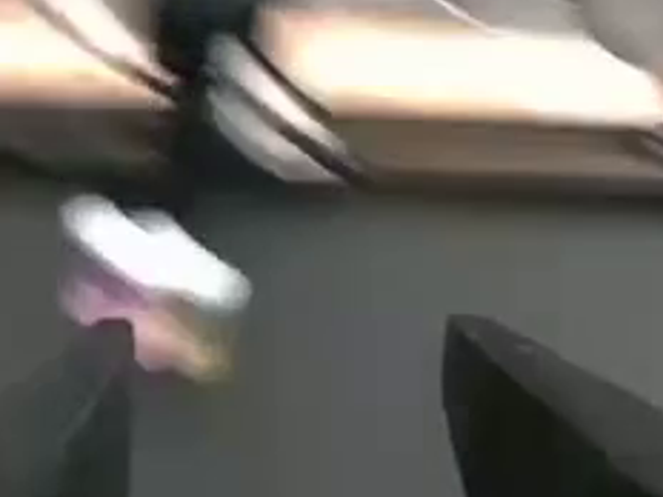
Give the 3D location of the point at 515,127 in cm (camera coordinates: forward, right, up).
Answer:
(64.4, 12.1, 8.3)

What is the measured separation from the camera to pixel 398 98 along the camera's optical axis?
64.0cm

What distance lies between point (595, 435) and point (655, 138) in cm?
62.8

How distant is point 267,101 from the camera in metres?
0.561

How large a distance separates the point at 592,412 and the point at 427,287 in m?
0.448

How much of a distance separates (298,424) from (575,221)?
0.842ft

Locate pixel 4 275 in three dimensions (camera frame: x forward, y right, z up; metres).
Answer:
(0.455, -0.167, -0.014)

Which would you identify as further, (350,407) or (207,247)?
(207,247)

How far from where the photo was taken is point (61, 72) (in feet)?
1.885

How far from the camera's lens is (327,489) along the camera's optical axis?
0.418 m

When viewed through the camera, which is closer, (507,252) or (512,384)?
(512,384)

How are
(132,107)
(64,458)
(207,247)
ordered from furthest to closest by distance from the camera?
(132,107), (207,247), (64,458)

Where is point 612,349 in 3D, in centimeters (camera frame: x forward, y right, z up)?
(53.1, 14.9, -5.4)

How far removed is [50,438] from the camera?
0.234ft

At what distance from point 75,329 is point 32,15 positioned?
0.940 feet

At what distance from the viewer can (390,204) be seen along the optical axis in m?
0.574

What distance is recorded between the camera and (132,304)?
42.1 cm

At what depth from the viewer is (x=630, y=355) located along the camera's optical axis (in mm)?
531

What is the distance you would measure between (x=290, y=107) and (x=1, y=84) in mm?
180

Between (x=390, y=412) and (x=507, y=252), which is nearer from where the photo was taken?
(x=390, y=412)

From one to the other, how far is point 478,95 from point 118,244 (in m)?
0.345

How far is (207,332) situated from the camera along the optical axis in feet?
1.502

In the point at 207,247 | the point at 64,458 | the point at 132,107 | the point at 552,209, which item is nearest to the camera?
the point at 64,458
